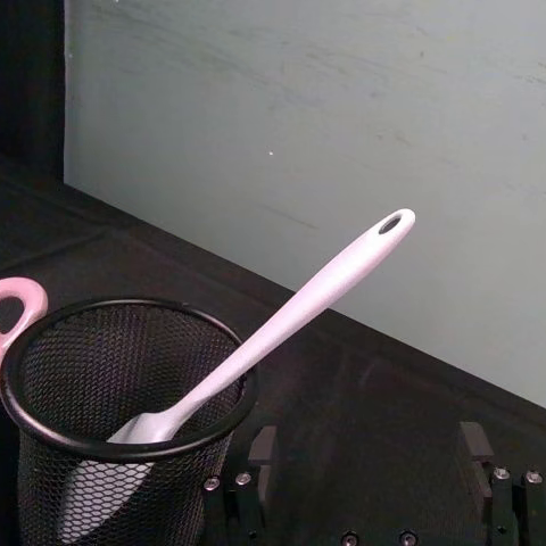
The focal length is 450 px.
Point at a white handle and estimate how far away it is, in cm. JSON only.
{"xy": [346, 270], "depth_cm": 17.6}
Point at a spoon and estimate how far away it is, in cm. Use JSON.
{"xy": [85, 511], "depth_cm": 15.4}
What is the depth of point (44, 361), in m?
0.173
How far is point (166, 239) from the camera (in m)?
0.457
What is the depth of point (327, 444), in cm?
30.0
